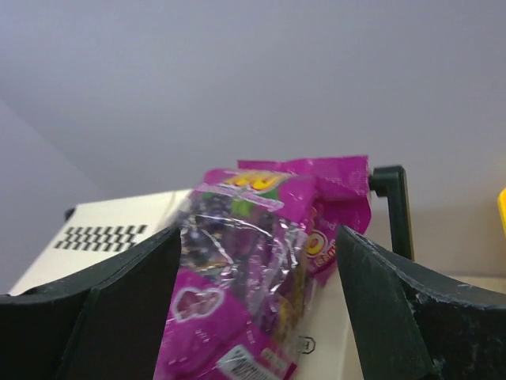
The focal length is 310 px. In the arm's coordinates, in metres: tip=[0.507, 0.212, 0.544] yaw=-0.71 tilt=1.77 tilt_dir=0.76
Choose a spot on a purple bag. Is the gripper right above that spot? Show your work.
Purple bag: pixel (238, 305)
Spot straight below the gripper: (276, 259)
Error right in the picture ≈ -0.021 m
Error up in the picture ≈ -0.020 m
Picture right, in the arm's axes = (cos(yaw), sin(yaw)) = (cos(-0.71), sin(-0.71)) = (0.758, -0.652)
Picture up, in the arm's axes = (-sin(yaw), cos(yaw)) = (0.652, 0.758)
Move = error right × picture right + error up × picture up = -0.021 × (0.758, -0.652) + (-0.020) × (0.652, 0.758) = (-0.029, -0.001) m
New position = tip + move = (0.507, 0.212) + (-0.029, -0.001) = (0.478, 0.211) m
Length of the move = √((-0.029)² + (-0.001)²) = 0.029 m
Lined up (within 0.02 m)? 0.029 ≥ 0.02, so no
